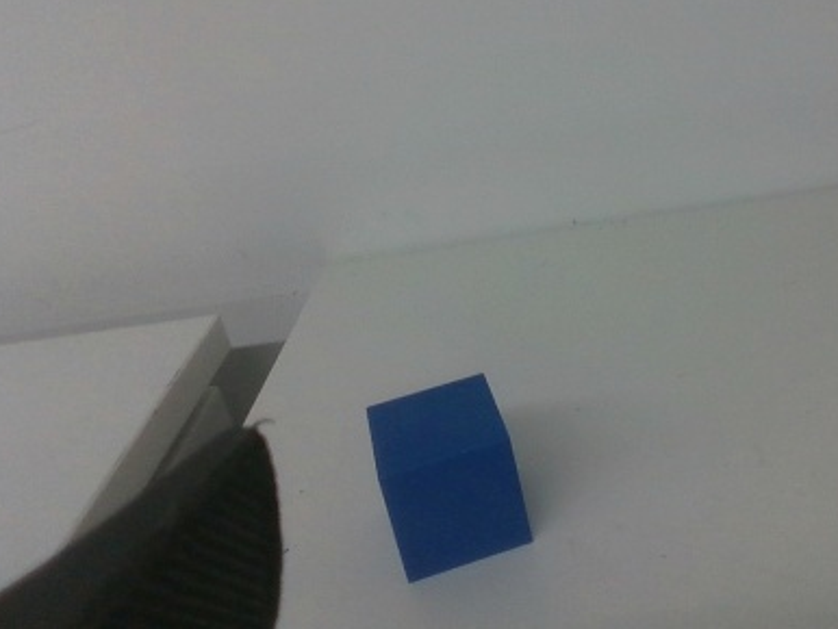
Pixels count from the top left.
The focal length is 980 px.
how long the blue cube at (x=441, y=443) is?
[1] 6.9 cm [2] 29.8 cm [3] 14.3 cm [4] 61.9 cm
1
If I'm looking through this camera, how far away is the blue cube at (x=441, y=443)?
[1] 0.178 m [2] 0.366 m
2
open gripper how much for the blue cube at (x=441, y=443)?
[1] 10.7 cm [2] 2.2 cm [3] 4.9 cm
3
